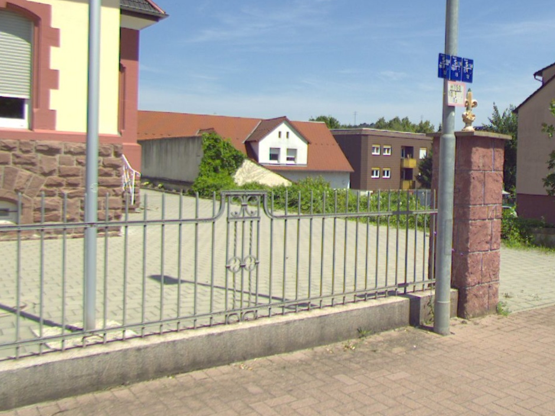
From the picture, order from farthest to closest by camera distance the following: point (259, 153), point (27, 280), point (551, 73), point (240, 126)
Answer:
1. point (240, 126)
2. point (259, 153)
3. point (551, 73)
4. point (27, 280)

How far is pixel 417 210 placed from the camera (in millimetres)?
5288

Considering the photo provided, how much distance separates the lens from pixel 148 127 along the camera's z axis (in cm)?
4389

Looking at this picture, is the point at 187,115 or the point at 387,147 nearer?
the point at 187,115

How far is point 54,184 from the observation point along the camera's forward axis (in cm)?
1146

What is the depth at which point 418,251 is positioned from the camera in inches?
213

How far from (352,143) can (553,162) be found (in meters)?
60.9

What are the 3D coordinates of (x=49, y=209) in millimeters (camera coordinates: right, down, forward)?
(-4124, 11, 11484)

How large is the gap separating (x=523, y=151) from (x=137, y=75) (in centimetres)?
3018

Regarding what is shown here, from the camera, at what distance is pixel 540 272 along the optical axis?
7936 mm

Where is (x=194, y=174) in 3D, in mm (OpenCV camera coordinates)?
(-3875, -1582, 29053)

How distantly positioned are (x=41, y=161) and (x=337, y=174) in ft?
120

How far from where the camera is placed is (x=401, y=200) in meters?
5.13

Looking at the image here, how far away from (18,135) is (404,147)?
69038 mm

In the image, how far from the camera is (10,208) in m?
11.3

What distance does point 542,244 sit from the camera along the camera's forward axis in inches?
408

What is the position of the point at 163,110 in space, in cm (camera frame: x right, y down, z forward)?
(-851, -726, 4615)

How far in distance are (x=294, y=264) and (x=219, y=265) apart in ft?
3.38

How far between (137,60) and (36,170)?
24.6 ft

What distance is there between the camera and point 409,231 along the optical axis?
537 centimetres

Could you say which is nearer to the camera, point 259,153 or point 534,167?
point 534,167

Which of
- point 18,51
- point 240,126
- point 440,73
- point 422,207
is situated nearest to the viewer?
point 440,73

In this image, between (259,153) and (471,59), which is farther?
(259,153)
